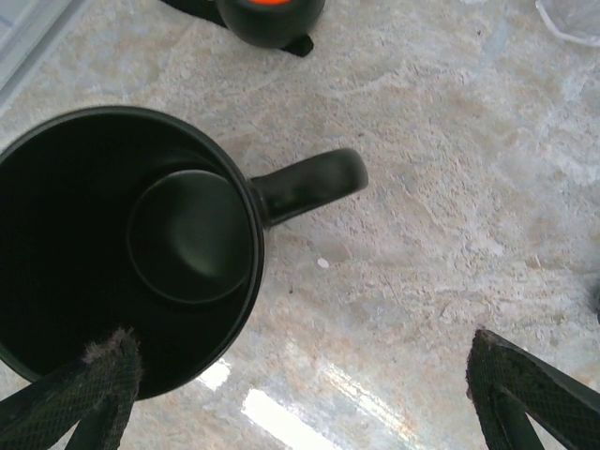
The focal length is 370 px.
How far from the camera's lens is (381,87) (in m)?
0.194

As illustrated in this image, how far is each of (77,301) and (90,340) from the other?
17mm

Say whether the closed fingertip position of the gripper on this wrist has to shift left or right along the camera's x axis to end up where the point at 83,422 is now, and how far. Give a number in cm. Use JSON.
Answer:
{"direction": "left", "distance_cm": 5.0}

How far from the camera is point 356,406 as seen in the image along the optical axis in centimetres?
19.9

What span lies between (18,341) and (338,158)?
11.0 cm

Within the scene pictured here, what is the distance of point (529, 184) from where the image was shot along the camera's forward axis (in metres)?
0.198

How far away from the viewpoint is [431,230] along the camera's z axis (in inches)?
7.77

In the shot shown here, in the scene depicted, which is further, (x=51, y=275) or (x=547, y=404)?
(x=51, y=275)

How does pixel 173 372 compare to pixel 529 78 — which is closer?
pixel 173 372

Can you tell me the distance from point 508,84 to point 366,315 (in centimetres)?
14.6

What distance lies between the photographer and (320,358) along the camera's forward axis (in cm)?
19.8

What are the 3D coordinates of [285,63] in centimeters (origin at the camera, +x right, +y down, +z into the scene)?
(-0.7, -8.6, 19.2)

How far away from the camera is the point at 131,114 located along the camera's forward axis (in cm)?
9.7

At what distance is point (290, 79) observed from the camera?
0.631 ft

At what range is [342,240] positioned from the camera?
0.196 meters

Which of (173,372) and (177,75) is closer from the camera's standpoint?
(173,372)

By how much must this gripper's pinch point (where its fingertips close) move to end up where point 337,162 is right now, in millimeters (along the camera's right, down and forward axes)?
(11, -54, 27)

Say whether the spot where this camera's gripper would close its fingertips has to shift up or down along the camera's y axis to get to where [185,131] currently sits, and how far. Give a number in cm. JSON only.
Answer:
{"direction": "up", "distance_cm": 5.8}

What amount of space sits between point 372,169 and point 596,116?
12.7 cm

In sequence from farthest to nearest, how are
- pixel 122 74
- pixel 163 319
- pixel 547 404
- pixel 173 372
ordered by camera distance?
1. pixel 122 74
2. pixel 163 319
3. pixel 173 372
4. pixel 547 404

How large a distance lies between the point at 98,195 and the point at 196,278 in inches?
2.52

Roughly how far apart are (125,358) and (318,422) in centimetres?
14.3

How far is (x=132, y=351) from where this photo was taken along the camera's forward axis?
3.67 inches

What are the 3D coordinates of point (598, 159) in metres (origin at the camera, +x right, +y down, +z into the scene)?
(0.164, -0.037, 0.199)

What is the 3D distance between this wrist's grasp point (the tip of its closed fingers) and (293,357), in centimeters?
10.9

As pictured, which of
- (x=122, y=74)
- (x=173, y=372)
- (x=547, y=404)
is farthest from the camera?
(x=122, y=74)

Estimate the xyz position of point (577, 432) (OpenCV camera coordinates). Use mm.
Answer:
(46, 34, 60)
